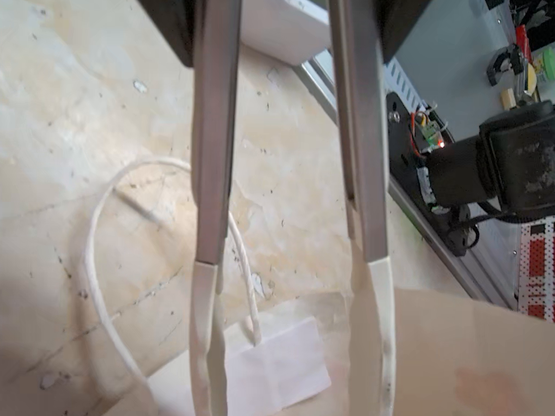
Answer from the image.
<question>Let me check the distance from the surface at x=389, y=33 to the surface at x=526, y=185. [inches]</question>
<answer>11 inches</answer>
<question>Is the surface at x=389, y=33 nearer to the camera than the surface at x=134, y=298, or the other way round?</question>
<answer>the surface at x=389, y=33</answer>
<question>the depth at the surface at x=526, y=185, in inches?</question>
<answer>12 inches</answer>
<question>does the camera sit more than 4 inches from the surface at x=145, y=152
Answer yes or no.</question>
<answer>yes</answer>
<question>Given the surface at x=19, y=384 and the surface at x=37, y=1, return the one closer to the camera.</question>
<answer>the surface at x=19, y=384</answer>
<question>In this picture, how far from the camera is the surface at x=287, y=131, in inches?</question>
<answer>11 inches</answer>
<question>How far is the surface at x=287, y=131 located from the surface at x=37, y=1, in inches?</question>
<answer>6 inches</answer>
